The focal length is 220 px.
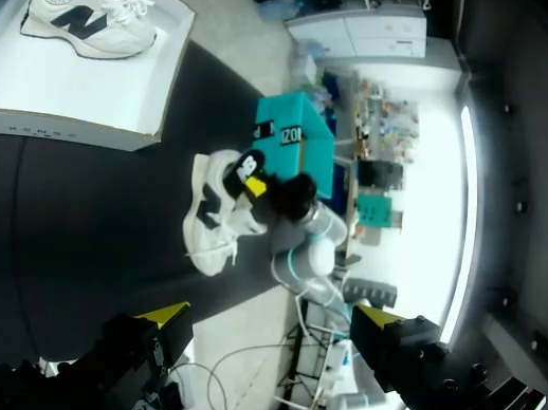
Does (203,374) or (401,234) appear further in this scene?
(401,234)

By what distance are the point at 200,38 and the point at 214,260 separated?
165.2 cm

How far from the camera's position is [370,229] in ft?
9.681

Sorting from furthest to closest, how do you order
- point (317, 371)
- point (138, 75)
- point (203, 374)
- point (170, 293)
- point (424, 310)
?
point (317, 371) > point (424, 310) > point (203, 374) > point (170, 293) > point (138, 75)

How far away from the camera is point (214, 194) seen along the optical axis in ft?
1.469

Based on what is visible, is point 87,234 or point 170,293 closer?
point 87,234

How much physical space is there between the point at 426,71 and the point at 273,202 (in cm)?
364.0

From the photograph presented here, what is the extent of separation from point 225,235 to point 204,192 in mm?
101

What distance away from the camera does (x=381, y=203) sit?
105.54 inches

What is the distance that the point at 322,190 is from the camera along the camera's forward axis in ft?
3.118

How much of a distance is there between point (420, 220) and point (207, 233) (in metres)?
3.150

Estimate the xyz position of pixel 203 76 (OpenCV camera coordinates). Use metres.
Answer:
(-0.172, -0.321, 0.468)

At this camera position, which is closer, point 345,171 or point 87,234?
point 87,234

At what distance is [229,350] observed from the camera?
176.3 cm

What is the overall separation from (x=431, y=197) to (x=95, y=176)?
11.483 feet

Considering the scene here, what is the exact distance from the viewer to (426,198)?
268.4 centimetres

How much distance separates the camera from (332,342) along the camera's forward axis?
2.658 meters

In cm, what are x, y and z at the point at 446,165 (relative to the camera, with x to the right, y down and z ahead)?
(260.3, -66.2, 260.0)

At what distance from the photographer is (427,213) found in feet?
8.703

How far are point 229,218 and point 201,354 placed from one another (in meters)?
1.607

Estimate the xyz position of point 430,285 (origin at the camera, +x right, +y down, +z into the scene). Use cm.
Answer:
(226.4, 111.8, 249.2)

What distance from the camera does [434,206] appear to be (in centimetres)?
262.7

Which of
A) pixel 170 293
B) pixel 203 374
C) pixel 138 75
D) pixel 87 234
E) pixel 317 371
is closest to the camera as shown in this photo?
pixel 87 234
